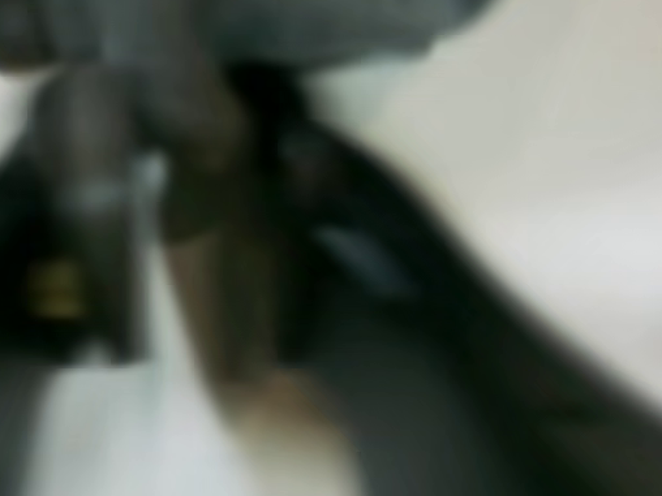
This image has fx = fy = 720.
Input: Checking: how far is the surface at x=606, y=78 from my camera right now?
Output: 10.5 cm
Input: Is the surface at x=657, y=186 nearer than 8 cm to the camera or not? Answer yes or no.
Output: No
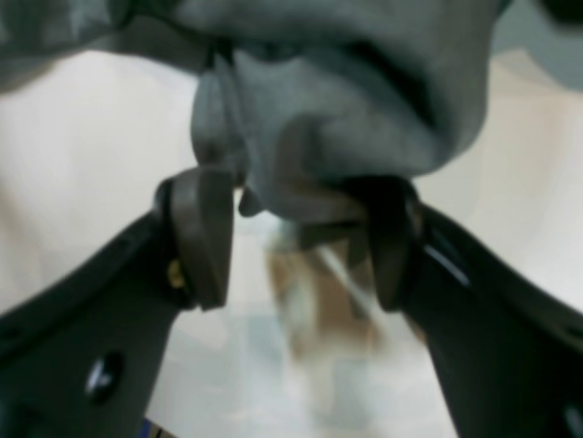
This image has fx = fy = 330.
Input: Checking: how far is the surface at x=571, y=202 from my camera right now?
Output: 9.1 cm
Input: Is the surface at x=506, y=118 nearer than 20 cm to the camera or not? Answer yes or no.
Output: Yes
